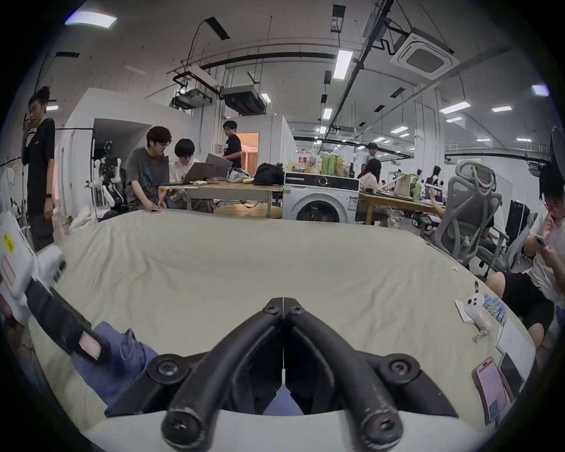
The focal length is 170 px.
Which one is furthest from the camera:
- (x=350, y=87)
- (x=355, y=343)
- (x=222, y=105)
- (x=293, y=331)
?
(x=222, y=105)

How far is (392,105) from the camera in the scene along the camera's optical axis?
5.247 metres

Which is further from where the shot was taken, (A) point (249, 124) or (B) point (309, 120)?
(B) point (309, 120)

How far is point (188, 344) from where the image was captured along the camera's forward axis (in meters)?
0.199

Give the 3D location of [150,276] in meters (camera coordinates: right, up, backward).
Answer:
(-0.345, -0.130, -0.335)

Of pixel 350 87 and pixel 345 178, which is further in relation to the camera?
pixel 350 87

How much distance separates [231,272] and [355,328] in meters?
0.322

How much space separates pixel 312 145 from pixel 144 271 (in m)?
8.217

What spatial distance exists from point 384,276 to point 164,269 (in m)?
0.624

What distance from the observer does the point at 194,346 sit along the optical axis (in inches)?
7.80

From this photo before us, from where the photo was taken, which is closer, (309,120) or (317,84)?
(317,84)

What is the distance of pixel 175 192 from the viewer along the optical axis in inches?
52.73

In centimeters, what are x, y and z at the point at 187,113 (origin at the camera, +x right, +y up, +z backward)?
(-348.7, 414.4, -456.0)

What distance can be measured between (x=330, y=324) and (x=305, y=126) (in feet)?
27.400

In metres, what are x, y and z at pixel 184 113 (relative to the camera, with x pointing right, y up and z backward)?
(-3.367, 3.873, -4.236)

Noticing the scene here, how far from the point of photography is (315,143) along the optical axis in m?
7.250

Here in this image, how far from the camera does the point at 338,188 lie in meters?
1.189

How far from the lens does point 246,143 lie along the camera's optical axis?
19.171ft

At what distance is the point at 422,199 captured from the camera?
4.096 ft

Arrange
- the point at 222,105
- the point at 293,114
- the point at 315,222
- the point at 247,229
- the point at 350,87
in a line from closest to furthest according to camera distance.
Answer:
the point at 247,229, the point at 315,222, the point at 350,87, the point at 222,105, the point at 293,114

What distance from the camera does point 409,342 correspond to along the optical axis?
198 millimetres

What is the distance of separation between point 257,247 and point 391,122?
877.8 centimetres

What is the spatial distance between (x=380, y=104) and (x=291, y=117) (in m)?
4.431
